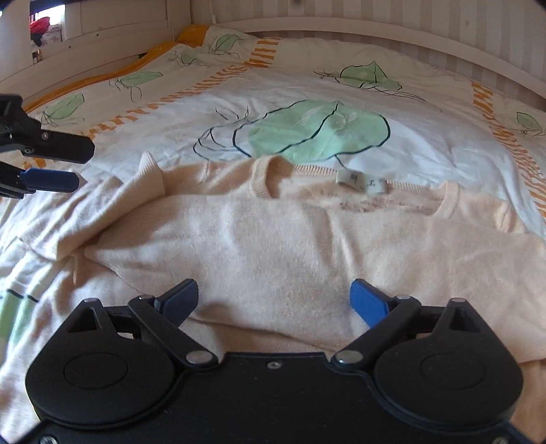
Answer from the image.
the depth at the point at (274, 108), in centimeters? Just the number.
45.1
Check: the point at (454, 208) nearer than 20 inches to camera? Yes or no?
Yes
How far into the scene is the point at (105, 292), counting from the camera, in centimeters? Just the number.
14.2
